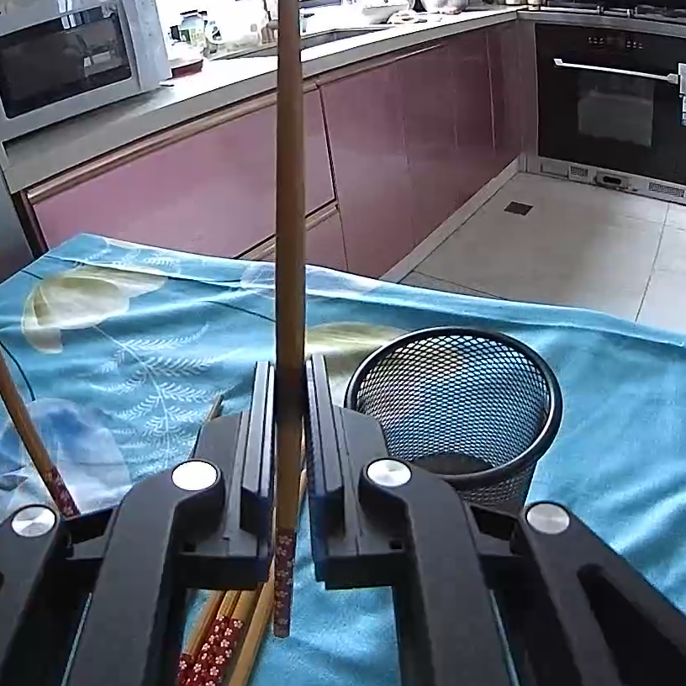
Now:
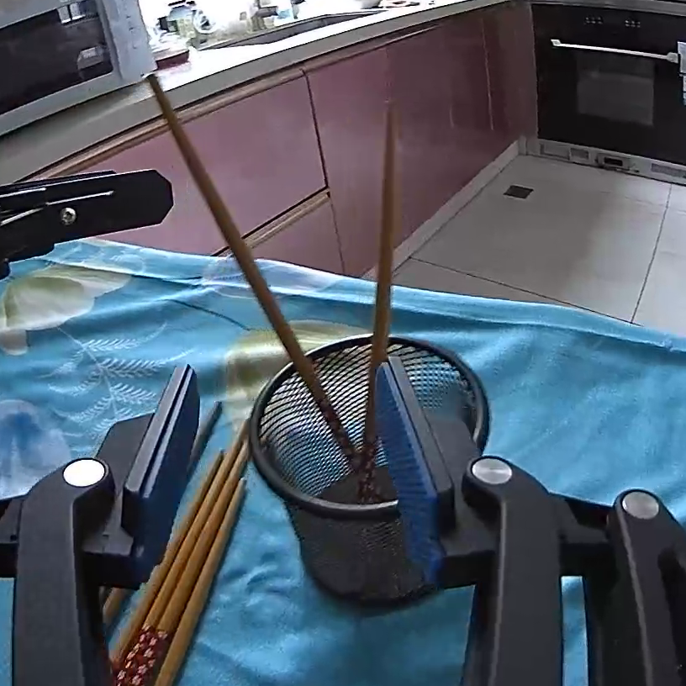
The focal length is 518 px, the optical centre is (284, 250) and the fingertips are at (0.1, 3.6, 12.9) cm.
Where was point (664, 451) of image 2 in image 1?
out of view
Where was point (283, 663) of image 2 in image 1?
[361, 643]
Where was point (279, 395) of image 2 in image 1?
[364, 383]
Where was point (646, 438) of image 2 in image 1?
[672, 426]
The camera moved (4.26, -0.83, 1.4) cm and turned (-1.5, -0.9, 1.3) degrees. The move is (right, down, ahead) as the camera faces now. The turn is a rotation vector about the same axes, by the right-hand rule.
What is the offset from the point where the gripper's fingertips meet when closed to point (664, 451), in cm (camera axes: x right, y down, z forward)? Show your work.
Match in image 1: out of view, so can't triangulate
Depth ≈ 21.2 cm
Right of the camera ≈ 21.0 cm
Down from the camera ≈ 11.1 cm
Offset = (right, down, depth) - fingertips = (21.0, 11.1, 21.2) - (0.1, 3.6, 12.9) = (20.9, 7.5, 8.3) cm
Would closing now pinch that exact spot? no
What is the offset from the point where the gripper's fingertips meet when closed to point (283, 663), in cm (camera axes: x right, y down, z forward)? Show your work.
Match in image 1: (361, 643)
Lens distortion: too large to triangulate
Depth ≈ 17.4 cm
Right of the camera ≈ 0.0 cm
Down from the camera ≈ 18.2 cm
Offset = (right, down, depth) - fingertips = (0.0, 18.2, 17.4) - (0.1, 3.6, 12.9) = (-0.1, 14.6, 4.5) cm
Would closing now pinch that exact spot? no
